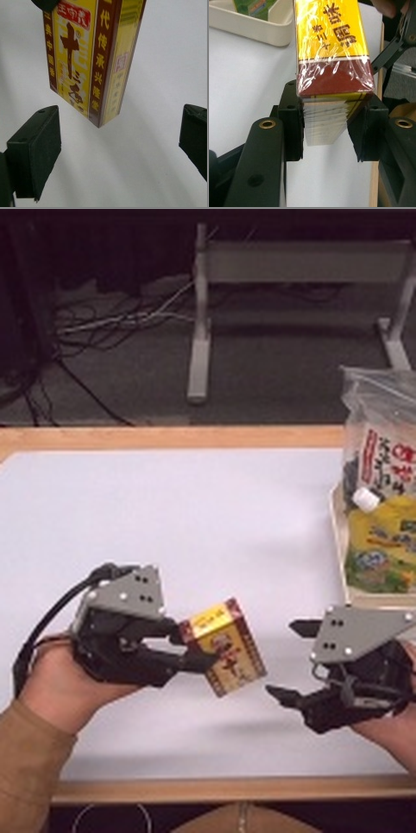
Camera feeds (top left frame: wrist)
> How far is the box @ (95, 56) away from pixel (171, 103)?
~175 mm
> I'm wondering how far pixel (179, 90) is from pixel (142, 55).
~77 mm
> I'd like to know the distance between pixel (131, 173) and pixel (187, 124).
~127 mm
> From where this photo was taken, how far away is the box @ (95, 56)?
~110 mm
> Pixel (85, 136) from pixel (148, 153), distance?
~73 mm
